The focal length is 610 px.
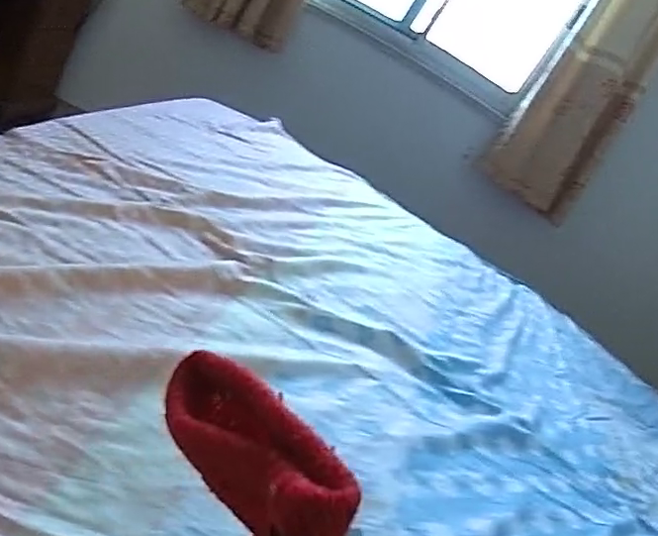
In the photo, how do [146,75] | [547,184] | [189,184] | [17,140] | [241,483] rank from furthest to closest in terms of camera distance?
[146,75], [547,184], [189,184], [17,140], [241,483]

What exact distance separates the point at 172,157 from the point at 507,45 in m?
1.57

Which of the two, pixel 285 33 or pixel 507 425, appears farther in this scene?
pixel 285 33

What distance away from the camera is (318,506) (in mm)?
96

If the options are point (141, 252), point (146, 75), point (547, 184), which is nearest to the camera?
point (141, 252)

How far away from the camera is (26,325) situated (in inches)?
15.41

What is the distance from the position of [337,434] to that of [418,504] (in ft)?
0.30

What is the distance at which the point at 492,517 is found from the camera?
518mm

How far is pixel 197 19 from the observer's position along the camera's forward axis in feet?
6.69

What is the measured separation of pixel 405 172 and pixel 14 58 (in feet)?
4.70

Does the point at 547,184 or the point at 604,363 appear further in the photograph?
the point at 547,184

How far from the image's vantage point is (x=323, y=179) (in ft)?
3.88

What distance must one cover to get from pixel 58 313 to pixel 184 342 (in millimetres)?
113

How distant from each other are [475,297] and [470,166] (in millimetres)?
1089

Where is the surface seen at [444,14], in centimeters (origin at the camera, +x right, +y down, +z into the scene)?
(40.7, -92.2, 201.6)

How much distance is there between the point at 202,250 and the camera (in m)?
0.65

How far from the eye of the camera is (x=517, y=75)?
203.0cm

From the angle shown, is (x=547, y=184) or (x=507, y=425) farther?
(x=547, y=184)

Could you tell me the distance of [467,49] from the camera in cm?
203.9

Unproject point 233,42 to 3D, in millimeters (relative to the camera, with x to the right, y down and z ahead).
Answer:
(-331, -821, 2056)

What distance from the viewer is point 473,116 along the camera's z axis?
2038 millimetres

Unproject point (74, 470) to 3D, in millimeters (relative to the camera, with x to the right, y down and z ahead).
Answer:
(-157, 119, 332)

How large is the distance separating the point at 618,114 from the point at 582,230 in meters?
0.44
